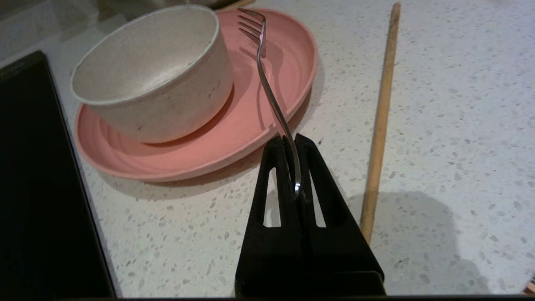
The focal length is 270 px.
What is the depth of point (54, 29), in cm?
43.3
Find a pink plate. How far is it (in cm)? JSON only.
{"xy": [181, 159], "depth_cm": 19.8}
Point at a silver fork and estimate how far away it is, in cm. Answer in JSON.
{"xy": [255, 27], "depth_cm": 25.4}
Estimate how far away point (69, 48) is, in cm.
38.8
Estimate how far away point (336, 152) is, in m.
0.176
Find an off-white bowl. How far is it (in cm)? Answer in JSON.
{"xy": [159, 71], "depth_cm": 24.1}
